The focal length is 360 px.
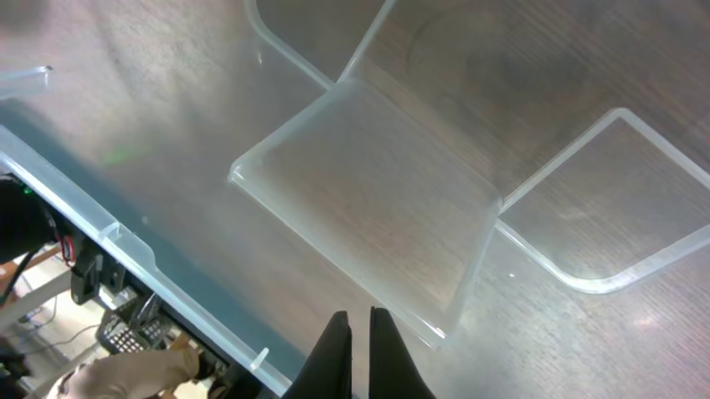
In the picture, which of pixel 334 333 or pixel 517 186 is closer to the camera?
pixel 334 333

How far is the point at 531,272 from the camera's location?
20.0 cm

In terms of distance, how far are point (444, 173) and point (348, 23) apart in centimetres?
9.1

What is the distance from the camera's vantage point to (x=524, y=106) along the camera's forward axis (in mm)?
165

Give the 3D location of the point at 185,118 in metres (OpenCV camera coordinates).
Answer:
(-0.115, -0.056, 0.248)

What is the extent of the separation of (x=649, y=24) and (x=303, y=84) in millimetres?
156

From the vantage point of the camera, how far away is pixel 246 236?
277 mm

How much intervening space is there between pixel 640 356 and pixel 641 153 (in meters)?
0.120

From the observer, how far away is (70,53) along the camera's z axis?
0.263 meters

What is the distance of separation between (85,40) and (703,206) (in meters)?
0.373

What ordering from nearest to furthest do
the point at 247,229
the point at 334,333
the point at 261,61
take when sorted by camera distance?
the point at 334,333 → the point at 261,61 → the point at 247,229

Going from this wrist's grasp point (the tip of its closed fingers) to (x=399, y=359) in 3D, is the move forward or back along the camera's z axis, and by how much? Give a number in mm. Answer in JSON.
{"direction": "back", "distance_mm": 26}

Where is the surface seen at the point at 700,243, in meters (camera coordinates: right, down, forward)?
(0.159, 0.021, 0.162)

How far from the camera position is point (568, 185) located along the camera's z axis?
173mm

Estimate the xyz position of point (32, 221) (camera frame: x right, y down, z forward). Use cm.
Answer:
(-26.7, 1.9, 29.8)

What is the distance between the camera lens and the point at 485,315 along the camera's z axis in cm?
22.5

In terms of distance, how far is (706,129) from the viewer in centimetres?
14.4

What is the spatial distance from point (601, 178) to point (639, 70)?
0.048m

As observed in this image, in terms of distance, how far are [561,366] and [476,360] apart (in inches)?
2.02

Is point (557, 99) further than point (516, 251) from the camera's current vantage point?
No

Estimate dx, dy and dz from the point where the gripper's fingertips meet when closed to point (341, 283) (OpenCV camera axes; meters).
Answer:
(-0.007, 0.027, 0.167)

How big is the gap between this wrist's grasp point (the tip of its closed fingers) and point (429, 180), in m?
0.114

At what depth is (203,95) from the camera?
234mm

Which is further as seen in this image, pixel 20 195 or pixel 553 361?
pixel 20 195

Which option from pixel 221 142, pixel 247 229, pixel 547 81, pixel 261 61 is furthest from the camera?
pixel 247 229

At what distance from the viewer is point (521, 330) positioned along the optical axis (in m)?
0.220

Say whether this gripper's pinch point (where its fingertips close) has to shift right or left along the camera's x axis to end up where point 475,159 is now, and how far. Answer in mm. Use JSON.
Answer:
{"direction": "right", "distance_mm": 64}
